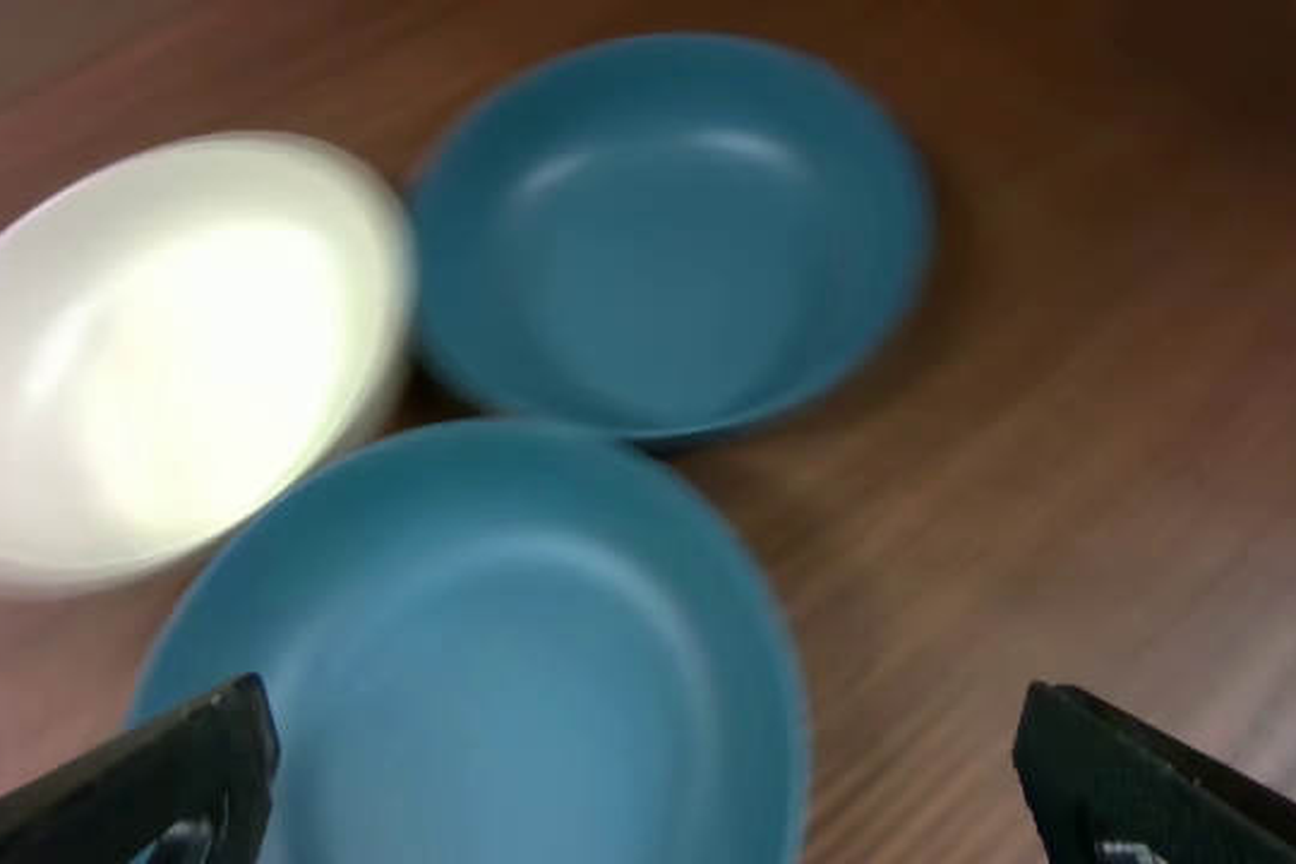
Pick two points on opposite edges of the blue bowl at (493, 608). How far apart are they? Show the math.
Physical size ≈ 19.9 cm
Edges: (159, 642), (788, 642)
Apparent size = 788 − 159 = 629 px
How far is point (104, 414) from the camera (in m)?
0.346
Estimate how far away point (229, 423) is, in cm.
33.7
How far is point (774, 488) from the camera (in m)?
0.294
